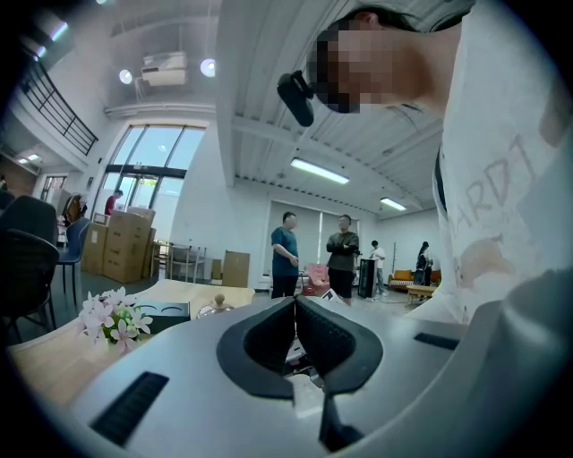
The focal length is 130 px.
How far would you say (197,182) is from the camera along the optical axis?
281.1 cm

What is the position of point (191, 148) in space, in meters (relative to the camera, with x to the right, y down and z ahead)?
(-2.921, -2.431, 3.131)

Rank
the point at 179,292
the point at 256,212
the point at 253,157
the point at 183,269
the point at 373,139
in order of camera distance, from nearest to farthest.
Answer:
1. the point at 179,292
2. the point at 373,139
3. the point at 183,269
4. the point at 253,157
5. the point at 256,212

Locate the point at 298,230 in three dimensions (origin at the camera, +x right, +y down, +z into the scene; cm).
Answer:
(26.4, -1.0, 403.8)

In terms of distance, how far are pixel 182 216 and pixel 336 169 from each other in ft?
11.743

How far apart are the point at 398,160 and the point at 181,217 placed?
477.4cm

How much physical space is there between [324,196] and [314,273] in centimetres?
235.4

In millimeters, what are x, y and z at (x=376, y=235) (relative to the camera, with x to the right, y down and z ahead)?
(3378, 196, 4761)

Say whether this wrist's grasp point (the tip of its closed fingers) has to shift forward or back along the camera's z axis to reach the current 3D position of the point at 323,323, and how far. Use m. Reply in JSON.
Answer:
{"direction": "back", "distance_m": 0.041}

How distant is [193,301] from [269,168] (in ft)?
9.798

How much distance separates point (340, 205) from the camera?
455.7cm

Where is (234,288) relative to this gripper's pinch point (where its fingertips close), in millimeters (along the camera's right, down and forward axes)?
(-479, 438, 940)

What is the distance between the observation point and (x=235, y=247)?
3.044 meters

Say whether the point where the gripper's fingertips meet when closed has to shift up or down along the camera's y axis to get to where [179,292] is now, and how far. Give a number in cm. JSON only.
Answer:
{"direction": "down", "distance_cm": 35.0}

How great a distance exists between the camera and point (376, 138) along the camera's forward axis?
5.682 feet

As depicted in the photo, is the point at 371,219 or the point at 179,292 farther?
the point at 371,219

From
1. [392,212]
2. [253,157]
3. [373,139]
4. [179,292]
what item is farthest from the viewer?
[392,212]

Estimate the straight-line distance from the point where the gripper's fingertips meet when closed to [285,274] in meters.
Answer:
1.607

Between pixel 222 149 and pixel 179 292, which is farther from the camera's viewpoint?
pixel 222 149

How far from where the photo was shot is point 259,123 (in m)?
1.700

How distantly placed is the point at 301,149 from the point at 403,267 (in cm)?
476.3

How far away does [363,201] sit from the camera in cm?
396.7

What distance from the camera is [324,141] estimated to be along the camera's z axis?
2.056 meters

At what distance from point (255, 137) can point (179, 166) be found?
2713 mm

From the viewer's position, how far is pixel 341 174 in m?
2.426

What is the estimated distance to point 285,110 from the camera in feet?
4.973

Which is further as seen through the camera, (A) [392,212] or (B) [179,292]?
(A) [392,212]
